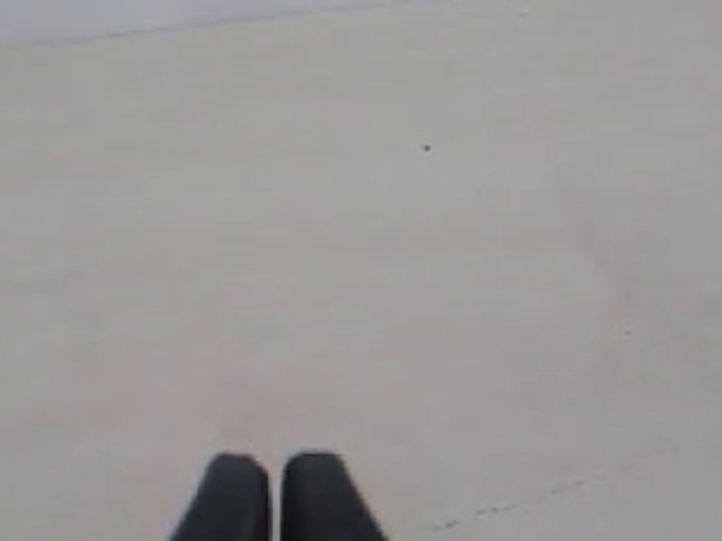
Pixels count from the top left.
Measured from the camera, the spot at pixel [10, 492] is 37 cm away.
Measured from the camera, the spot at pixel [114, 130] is 58 cm away.
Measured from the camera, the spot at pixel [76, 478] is 38 cm away.
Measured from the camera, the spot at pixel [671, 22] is 62 cm away.
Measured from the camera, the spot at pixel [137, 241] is 49 cm away.
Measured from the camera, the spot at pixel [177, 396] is 41 cm away.
